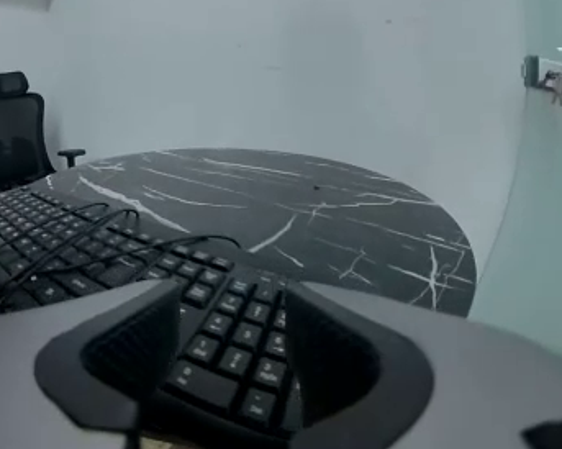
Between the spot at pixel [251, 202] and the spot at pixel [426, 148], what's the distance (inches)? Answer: 22.4 in
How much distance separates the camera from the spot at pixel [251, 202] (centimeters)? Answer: 39.1 cm
